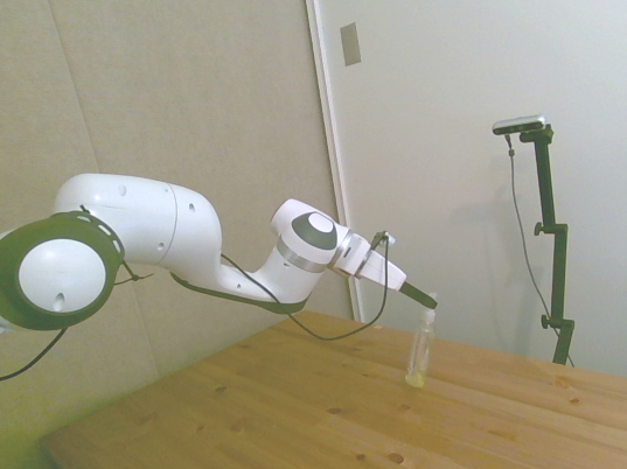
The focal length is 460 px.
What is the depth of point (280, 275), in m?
0.767
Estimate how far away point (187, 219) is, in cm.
57.1
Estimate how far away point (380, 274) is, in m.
0.800
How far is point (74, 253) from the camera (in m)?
0.427
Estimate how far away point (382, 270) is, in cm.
80.0
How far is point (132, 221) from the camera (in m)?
0.525
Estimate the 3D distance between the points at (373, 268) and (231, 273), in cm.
23.5
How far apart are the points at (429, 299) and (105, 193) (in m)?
0.584
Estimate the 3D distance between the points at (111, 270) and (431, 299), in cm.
58.5
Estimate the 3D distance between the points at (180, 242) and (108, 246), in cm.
11.3
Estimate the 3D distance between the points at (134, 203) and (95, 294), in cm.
12.8
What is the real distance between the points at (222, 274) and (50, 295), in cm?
27.2
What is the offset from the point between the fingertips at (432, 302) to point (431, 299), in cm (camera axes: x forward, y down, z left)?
-1.0, -0.8, 0.4
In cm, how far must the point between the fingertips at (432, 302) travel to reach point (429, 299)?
1.6
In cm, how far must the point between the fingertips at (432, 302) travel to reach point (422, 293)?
3.5
